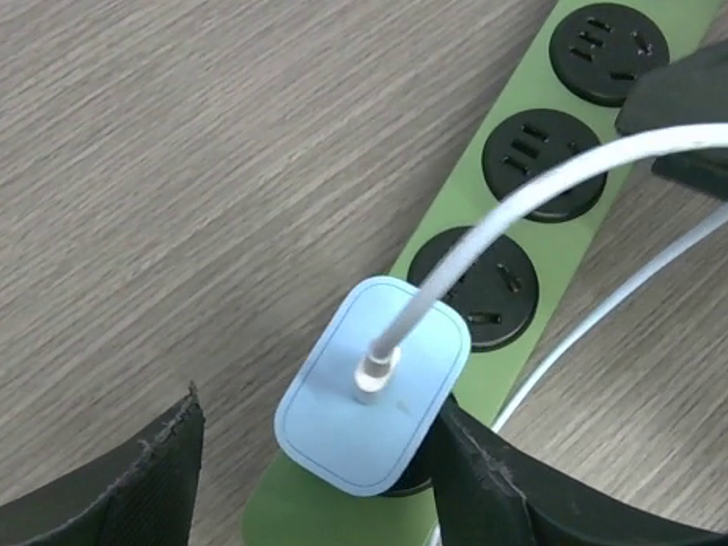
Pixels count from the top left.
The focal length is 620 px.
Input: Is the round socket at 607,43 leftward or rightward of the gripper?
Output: right
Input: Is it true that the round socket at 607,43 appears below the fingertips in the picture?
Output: no
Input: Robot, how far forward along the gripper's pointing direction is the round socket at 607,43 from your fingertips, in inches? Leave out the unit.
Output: 4.2
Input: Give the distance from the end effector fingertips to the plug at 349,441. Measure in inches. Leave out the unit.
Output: 1.2
